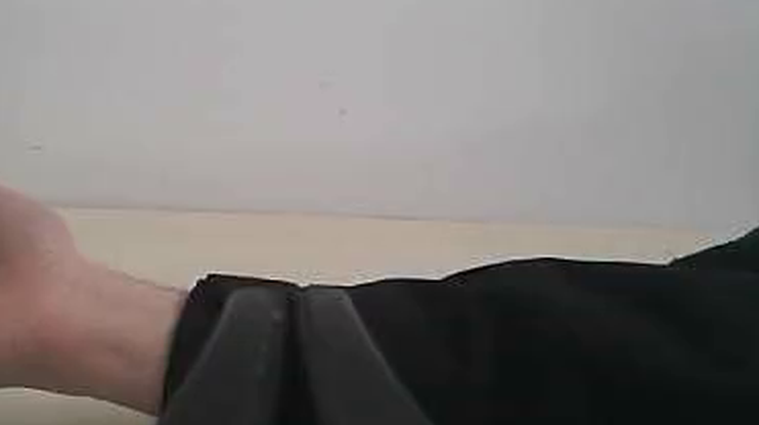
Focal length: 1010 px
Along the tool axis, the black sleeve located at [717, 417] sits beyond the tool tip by 148 mm.
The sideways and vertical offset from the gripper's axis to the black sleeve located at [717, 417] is 130 mm to the right and 127 mm down.
